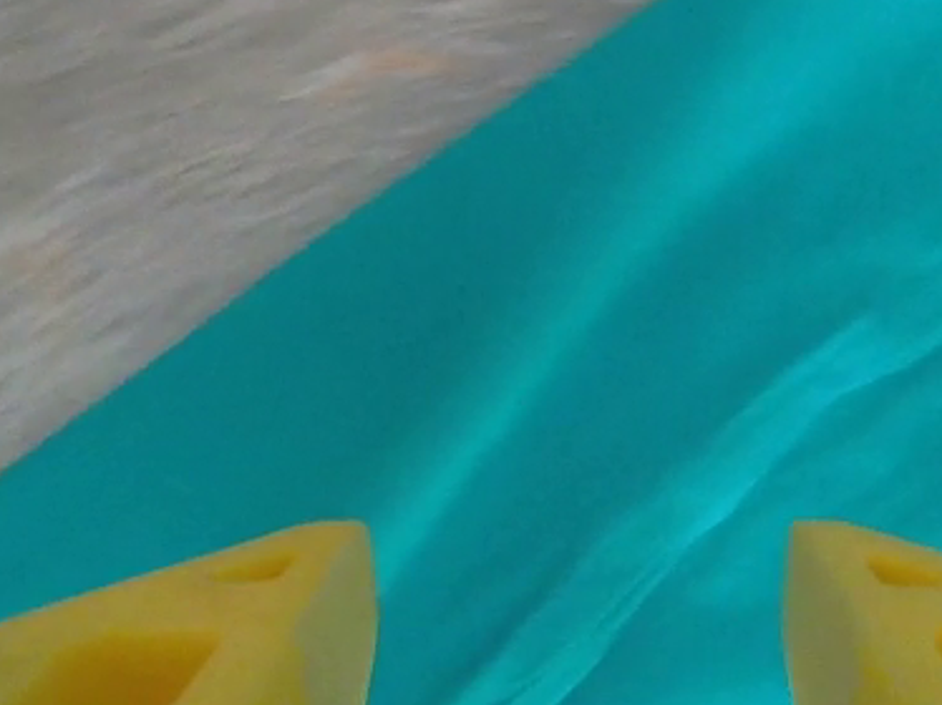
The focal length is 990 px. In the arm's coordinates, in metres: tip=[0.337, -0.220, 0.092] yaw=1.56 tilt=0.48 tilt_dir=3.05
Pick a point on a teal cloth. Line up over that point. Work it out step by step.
Teal cloth: pixel (940, 227)
Going straight down, the gripper lands at: (560, 439)
Offset right in the image ≈ 0.062 m
Offset up in the image ≈ 0.034 m
Image right, in the arm's axes = (cos(yaw), sin(yaw)) = (cos(1.56), sin(1.56)) = (0.011, 1.000)
Image up, in the arm's axes = (-sin(yaw), cos(yaw)) = (-1.000, 0.011)
Move = offset right · image right + offset up · image up = 0.062 · (0.011, 1.000) + 0.034 · (-1.000, 0.011) = (-0.033, 0.062) m
Target = tip + move = (0.337, -0.220) + (-0.033, 0.062) = (0.304, -0.158) m
Distance to move = √((-0.033)² + 0.062²) = 0.070 m
Already lined up (within 0.02 m)? 0.070 ≥ 0.02, so no
